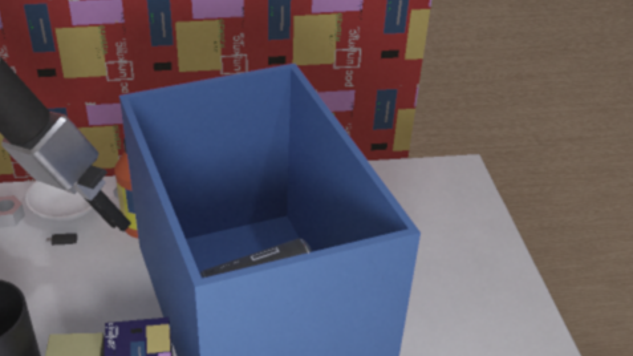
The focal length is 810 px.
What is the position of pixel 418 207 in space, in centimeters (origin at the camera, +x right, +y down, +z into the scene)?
(13.2, 3.9, 107.3)

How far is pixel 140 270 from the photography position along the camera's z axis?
0.957 m

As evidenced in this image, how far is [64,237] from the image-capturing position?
987 millimetres

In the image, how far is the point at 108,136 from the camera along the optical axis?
1.462 metres

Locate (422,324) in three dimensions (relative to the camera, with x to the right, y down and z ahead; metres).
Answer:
(0.118, 0.164, 0.913)

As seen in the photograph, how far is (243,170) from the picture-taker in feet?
3.187

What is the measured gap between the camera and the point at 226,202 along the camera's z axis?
991 mm

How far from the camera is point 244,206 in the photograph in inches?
39.61

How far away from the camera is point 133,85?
1407 millimetres

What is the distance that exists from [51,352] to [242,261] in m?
0.214

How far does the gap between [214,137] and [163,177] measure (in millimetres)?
75

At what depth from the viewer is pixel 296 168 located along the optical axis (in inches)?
37.99
